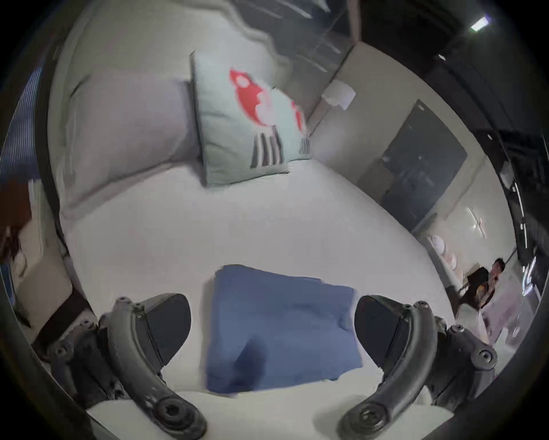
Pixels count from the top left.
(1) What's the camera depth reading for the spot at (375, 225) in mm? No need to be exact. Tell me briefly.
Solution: Looks like 738 mm.
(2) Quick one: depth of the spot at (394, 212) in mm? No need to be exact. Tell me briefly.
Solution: 2493 mm, roughly.
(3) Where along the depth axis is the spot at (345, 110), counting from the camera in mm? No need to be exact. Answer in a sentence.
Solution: The camera is 2109 mm from the spot at (345, 110).
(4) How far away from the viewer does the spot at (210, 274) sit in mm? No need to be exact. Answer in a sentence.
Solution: It's about 224 mm away.
